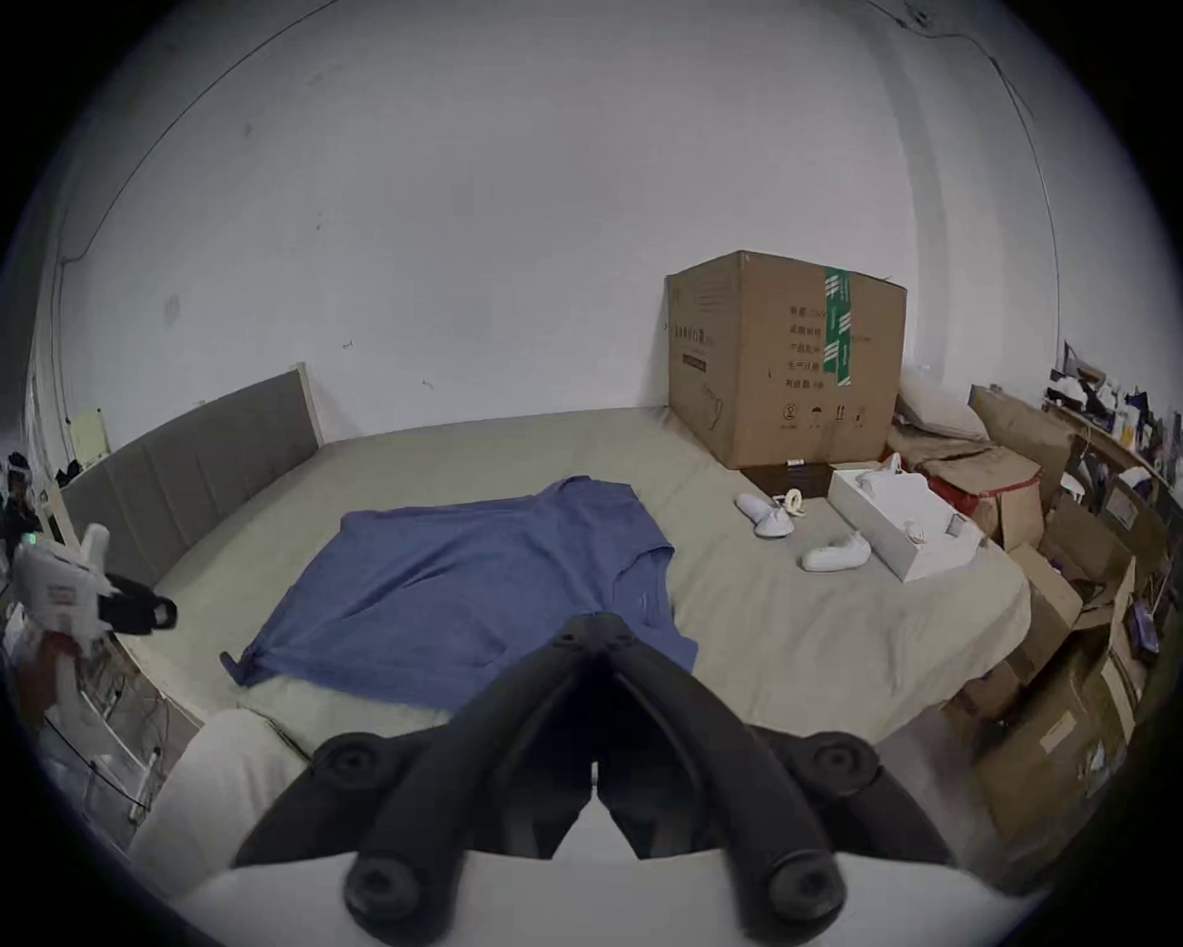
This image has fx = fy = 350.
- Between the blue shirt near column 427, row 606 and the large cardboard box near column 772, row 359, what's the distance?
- Approximately 80.2 centimeters
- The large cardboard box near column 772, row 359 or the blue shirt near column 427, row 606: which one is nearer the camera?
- The blue shirt
